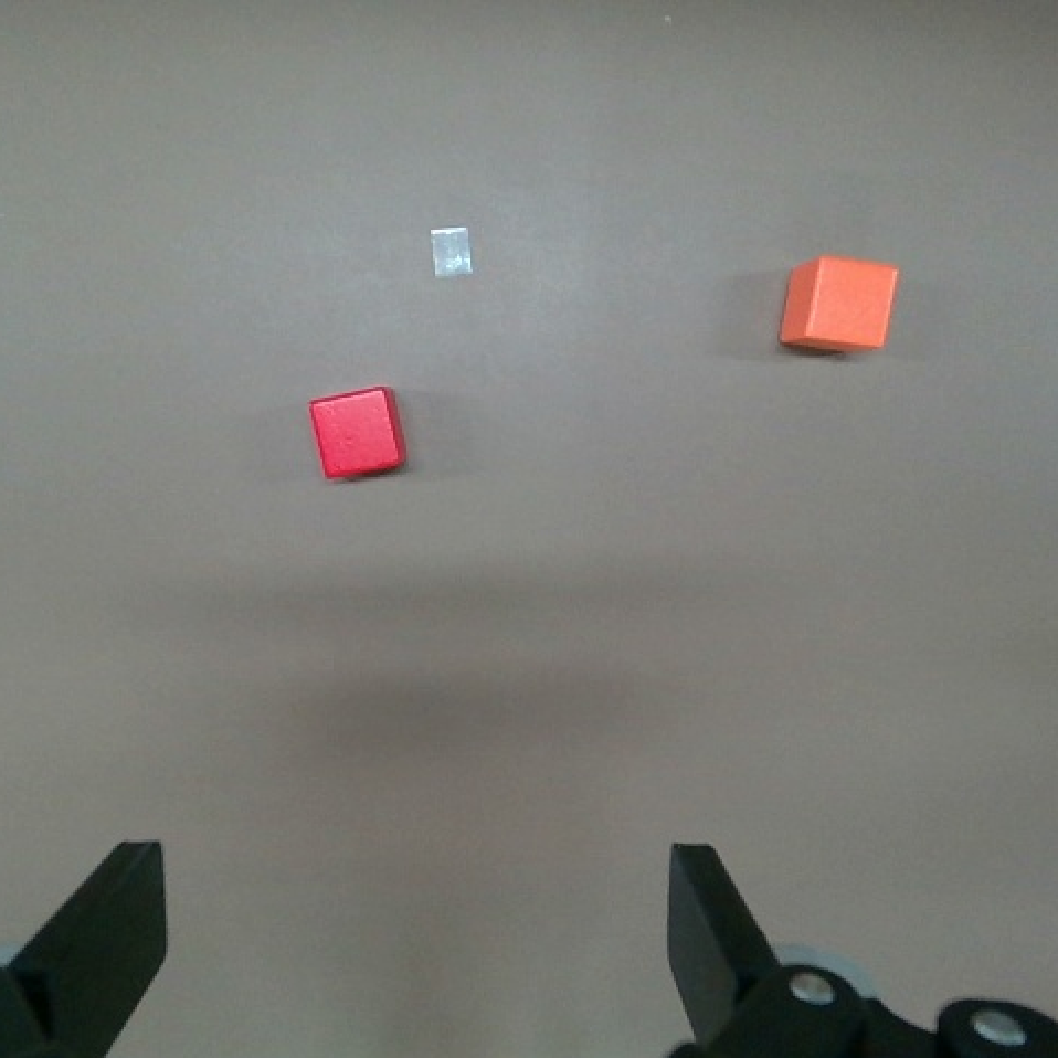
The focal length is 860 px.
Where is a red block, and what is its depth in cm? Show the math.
Pixel: (356, 425)
Edges: (350, 394), (366, 474)
Size in the image = √((366 − 350)² + (474 − 394)²) = 82 px
Actual size ≈ 5.0 cm
Depth = focal length × actual size / size in the image = 860 × 5.0 / 82 = 52.4 cm
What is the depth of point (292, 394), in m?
0.57
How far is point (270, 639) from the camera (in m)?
0.59
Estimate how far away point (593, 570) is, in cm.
59.0
